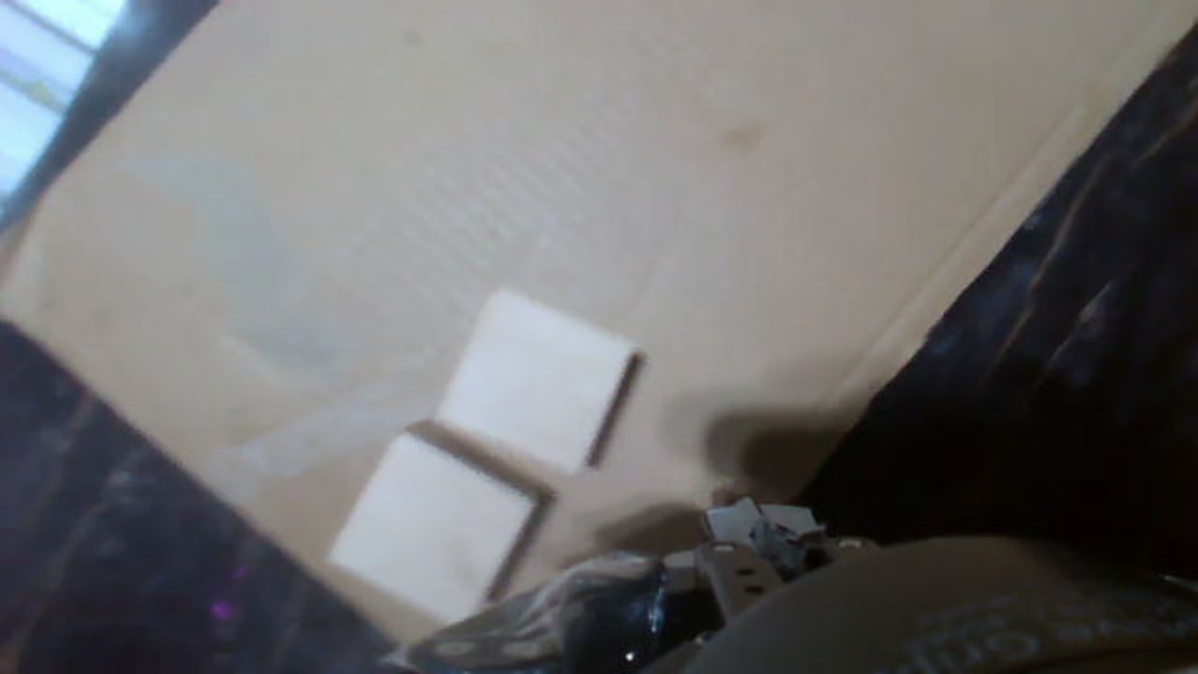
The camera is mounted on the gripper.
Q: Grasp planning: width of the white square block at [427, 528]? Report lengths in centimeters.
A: 5.1 cm
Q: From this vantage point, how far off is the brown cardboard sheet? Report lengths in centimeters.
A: 32.9 cm
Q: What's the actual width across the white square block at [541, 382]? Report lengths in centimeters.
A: 5.1 cm
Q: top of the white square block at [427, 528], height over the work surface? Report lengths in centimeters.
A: 5.9 cm
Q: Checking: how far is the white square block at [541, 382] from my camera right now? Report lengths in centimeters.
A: 28.1 cm
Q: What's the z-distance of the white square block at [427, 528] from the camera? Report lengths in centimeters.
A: 27.7 cm
